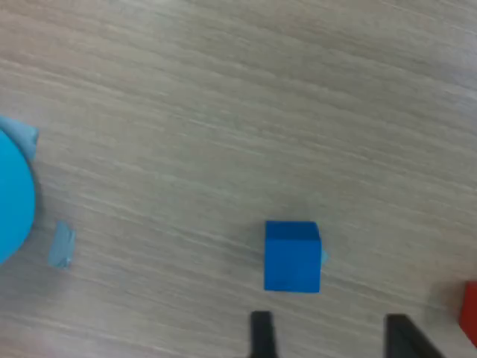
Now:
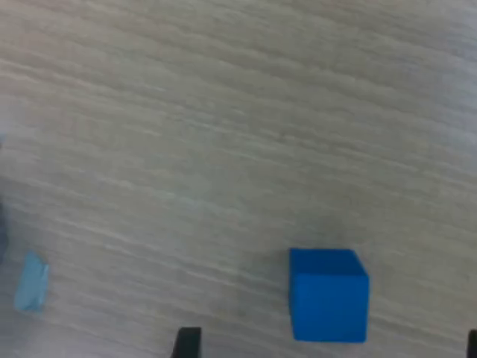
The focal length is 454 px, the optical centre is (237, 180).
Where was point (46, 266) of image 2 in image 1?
[74, 232]
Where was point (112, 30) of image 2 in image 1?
[125, 46]
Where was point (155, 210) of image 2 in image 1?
[159, 189]
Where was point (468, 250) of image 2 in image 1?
[409, 224]
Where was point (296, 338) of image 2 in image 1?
[267, 288]
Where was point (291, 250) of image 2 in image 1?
[266, 222]
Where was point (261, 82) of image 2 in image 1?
[243, 88]
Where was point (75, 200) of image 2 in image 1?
[96, 180]
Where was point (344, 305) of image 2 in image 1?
[304, 264]
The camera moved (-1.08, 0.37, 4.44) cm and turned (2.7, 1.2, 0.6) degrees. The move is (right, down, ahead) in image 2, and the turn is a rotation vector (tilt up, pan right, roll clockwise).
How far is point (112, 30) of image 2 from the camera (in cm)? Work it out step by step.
Match in image 1: (125, 46)
Lens distortion: small
With the camera's turn undone = (125, 46) rotated by (-2.7, -1.2, -0.6) degrees = (115, 70)
Disparity in y = 70 - 30 = 40 px
Pixels from centre = 70 - 180 = -110 px
Depth = (focal length * move down - pixels from centre * move ahead) / disparity = (454 * 0.37 - (-110) * 4.44) / 40 = (167.98 - (-488.4)) / 40 = 656.38 / 40 = 16.4 cm
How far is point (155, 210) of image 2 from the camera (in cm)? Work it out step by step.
Match in image 1: (159, 189)
Lens distortion: small
With the camera's turn undone = (159, 189) rotated by (-2.7, -1.2, -0.6) degrees = (149, 211)
Disparity in x = 149 - 155 = -6 px, too small to triangulate
Depth by eye: about 17.9 cm
